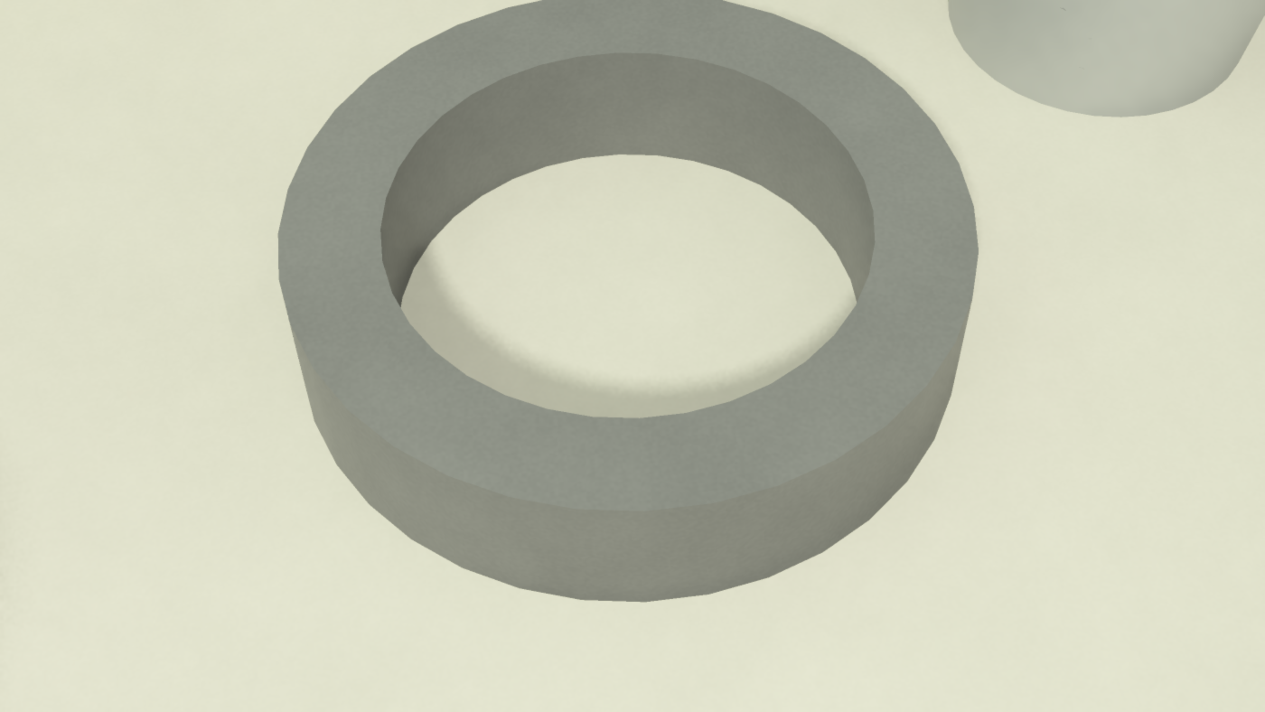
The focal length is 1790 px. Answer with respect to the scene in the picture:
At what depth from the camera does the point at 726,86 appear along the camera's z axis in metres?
0.300

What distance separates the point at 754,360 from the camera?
289mm

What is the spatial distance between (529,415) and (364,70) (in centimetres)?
10.6

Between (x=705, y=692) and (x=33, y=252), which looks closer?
(x=705, y=692)

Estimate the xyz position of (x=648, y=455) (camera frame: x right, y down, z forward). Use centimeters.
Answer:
(0.2, 1.4, 24.8)

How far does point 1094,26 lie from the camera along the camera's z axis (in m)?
0.304

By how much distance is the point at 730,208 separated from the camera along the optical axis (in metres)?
0.310

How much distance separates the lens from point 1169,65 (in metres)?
0.311

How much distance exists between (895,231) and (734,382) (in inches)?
1.41

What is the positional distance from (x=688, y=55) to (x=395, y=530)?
94 mm

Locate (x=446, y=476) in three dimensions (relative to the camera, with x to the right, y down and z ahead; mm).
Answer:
(-26, 17, 246)

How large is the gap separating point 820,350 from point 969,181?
2.73 inches

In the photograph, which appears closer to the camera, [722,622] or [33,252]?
[722,622]

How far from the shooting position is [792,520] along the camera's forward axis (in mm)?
254

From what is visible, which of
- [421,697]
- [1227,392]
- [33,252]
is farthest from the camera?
[33,252]

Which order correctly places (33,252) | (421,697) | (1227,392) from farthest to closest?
(33,252) → (1227,392) → (421,697)

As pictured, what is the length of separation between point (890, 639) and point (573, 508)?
0.051m

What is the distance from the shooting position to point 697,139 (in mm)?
312

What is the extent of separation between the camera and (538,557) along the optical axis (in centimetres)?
25.5

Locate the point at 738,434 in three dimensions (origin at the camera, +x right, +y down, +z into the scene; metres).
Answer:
(0.015, 0.011, 0.250)

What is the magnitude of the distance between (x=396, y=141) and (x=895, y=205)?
8.0cm

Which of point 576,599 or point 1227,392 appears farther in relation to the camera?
point 1227,392

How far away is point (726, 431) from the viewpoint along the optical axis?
250 mm
